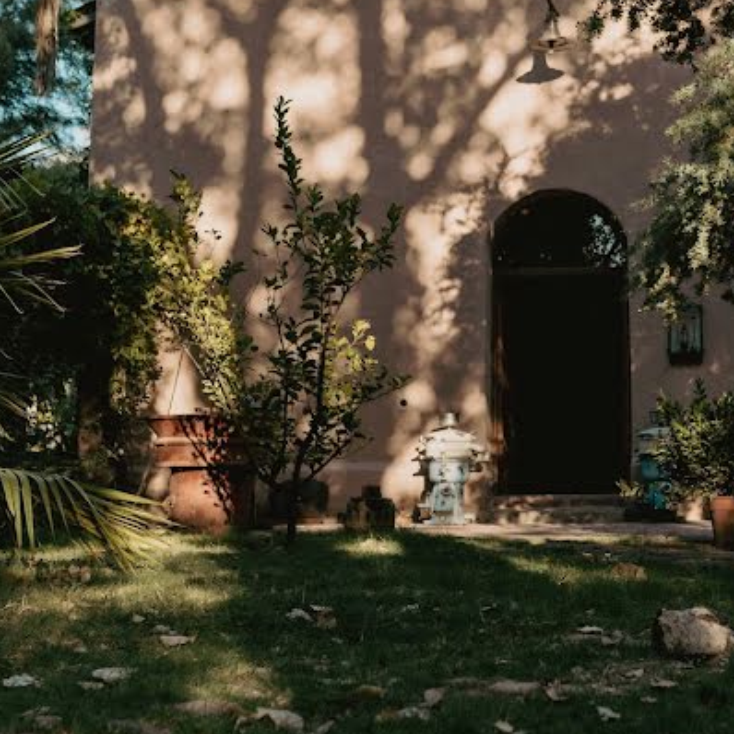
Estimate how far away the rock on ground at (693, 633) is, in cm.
506.6
